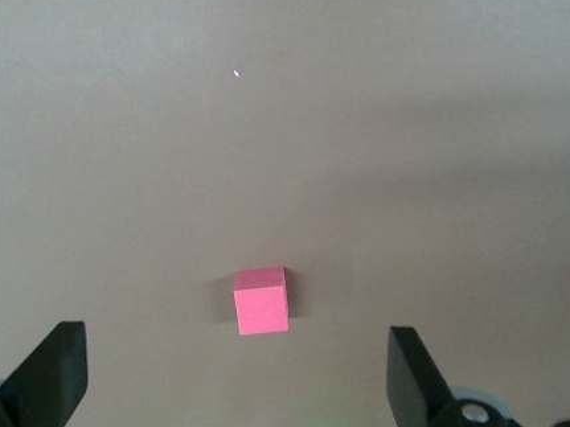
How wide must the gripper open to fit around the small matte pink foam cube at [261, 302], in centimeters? 6.1 cm
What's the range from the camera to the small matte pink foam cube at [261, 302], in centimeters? 61.9 cm
